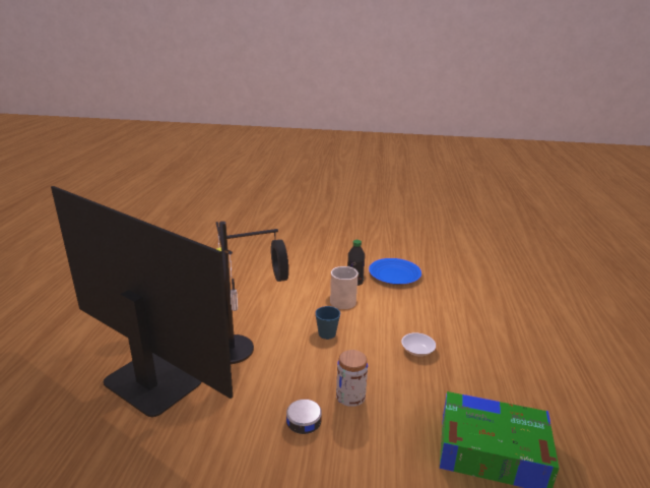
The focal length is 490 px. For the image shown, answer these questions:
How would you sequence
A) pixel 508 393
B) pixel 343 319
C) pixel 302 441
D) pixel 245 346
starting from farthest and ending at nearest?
pixel 343 319, pixel 245 346, pixel 508 393, pixel 302 441

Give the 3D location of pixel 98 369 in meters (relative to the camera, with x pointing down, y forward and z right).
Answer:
(0.343, 1.354, -0.621)

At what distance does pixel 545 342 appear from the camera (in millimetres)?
1509

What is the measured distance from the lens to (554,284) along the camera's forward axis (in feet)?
5.984

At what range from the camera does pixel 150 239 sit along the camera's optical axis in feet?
3.498

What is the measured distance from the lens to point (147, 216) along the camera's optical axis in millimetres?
2302

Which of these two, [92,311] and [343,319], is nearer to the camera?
[92,311]

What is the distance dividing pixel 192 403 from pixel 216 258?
49.2cm

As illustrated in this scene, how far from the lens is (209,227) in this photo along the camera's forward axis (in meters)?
2.206

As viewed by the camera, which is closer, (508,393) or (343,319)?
(508,393)

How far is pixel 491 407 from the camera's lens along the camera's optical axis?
1.153 m

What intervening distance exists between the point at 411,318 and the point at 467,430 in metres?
0.544

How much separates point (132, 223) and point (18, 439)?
0.571m

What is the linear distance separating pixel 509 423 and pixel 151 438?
0.817 m

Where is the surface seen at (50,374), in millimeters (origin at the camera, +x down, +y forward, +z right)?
(351, 1331, -740)

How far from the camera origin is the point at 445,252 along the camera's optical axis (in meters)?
2.034

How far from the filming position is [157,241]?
3.454 feet

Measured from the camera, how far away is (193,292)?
3.422 ft

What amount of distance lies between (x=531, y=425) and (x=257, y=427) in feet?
2.065

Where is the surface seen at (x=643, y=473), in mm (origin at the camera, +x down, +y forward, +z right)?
(506, 1092, 703)

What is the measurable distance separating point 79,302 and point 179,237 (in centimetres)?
58.3

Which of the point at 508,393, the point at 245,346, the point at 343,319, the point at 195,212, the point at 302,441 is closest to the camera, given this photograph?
the point at 302,441
